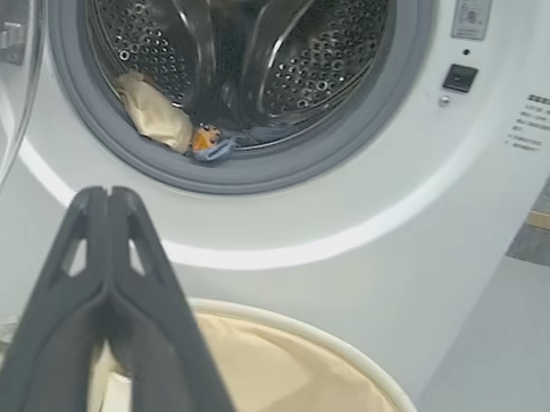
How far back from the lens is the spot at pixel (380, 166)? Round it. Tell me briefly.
Looks like 56 cm.
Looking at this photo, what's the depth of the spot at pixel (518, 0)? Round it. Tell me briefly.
47 cm, roughly.
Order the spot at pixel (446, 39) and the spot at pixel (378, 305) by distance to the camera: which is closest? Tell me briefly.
The closer one is the spot at pixel (446, 39).
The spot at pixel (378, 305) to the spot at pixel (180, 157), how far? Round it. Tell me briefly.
Estimated: 25 cm.
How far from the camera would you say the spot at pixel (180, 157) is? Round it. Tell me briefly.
Estimated at 58 cm.
